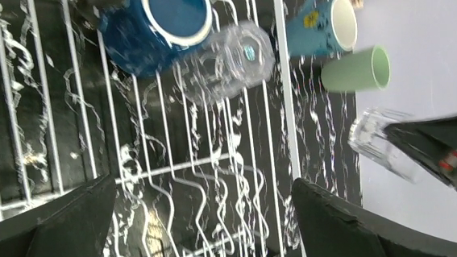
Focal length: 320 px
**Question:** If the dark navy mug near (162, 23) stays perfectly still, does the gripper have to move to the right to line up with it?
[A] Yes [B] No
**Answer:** [B]

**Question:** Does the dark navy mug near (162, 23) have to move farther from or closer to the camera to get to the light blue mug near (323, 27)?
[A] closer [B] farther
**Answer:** [B]

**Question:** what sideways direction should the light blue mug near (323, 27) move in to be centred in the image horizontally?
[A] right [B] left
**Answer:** [B]

